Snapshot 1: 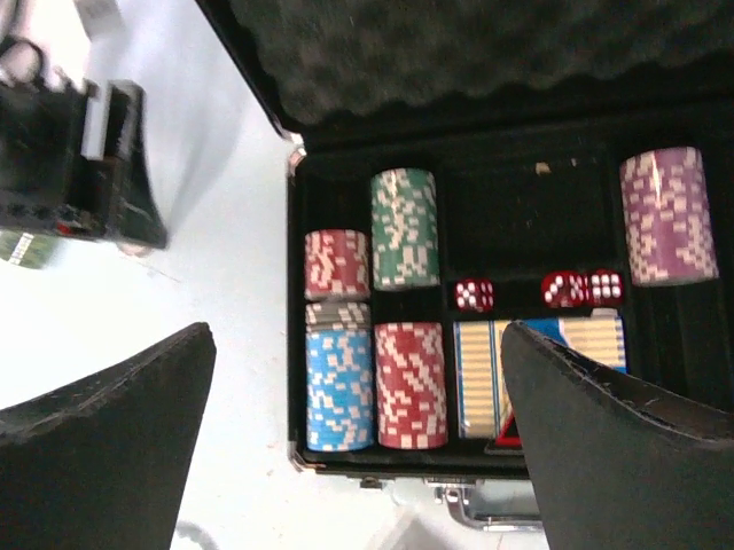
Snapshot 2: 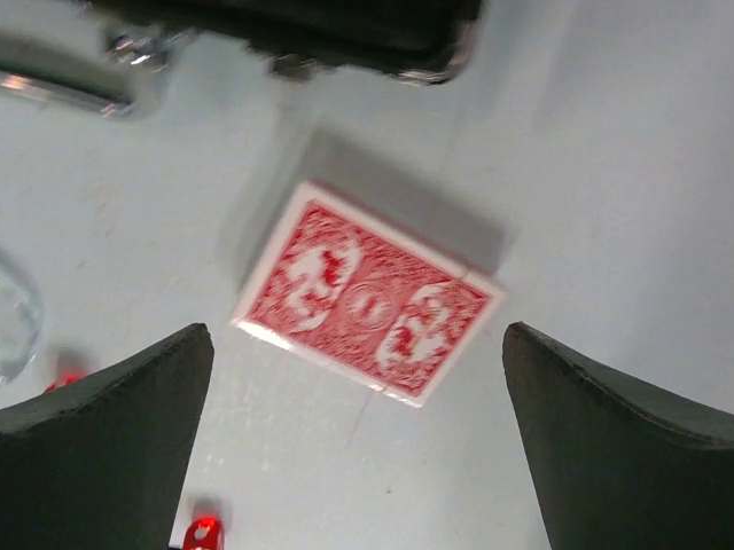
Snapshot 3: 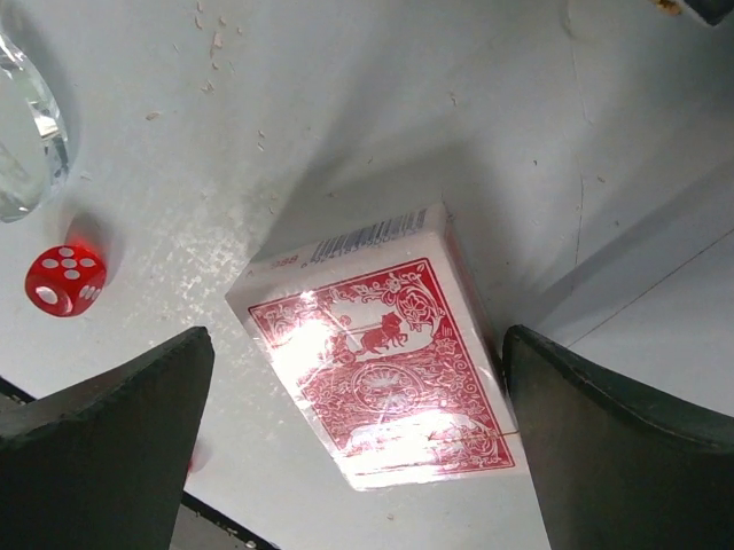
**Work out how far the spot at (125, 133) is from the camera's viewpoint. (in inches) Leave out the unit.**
5.5

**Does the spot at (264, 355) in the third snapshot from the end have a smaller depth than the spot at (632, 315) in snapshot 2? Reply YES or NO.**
NO

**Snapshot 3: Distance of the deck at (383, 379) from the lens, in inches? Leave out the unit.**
5.3

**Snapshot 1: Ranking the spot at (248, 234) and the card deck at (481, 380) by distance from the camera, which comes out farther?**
spot at (248, 234)

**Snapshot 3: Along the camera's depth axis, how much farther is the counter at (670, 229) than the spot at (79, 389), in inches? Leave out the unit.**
1.2

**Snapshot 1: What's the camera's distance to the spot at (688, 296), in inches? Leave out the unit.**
11.0

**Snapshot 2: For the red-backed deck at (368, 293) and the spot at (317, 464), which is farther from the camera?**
spot at (317, 464)

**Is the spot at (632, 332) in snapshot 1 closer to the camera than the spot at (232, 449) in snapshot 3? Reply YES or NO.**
NO

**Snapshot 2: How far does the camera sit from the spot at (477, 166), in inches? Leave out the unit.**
7.6

